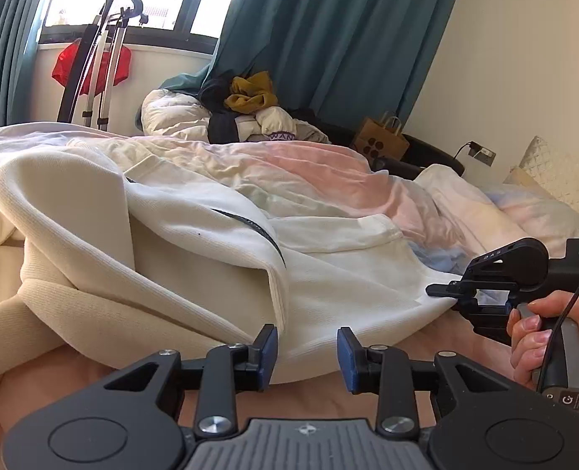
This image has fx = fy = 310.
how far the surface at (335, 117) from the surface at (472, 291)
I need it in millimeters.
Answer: 1687
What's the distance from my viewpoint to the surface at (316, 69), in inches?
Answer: 61.6
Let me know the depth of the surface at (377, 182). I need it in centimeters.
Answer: 64.9
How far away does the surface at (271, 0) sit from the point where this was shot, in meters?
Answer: 1.199
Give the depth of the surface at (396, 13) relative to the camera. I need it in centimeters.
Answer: 147.6
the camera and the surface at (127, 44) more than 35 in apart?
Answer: yes
